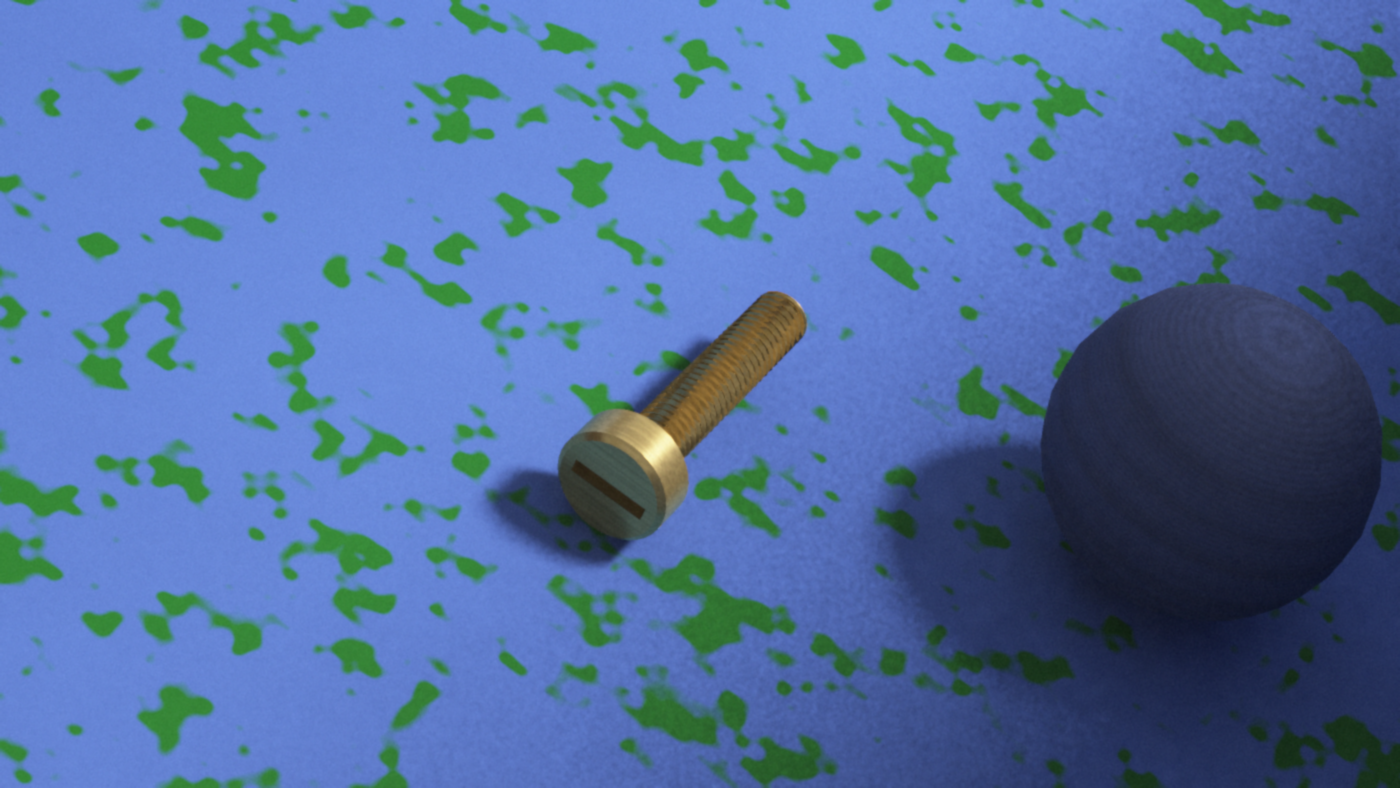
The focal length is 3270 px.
Measured point to point, the ball @ (1211, 452) and the bolt @ (650, 448) are seven centimetres apart.
Measured point to point, the surface at (1132, 490) and the surface at (1074, 432) are one centimetre apart.
Measured point to point, the surface at (1245, 242) and the surface at (919, 275) are six centimetres apart.
From the lens, the bolt @ (650, 448) is about thirty-nine centimetres away.
From the lens, the ball @ (1211, 452) is about thirty-nine centimetres away.
The camera sees the surface at (1132, 490) at a depth of forty centimetres.
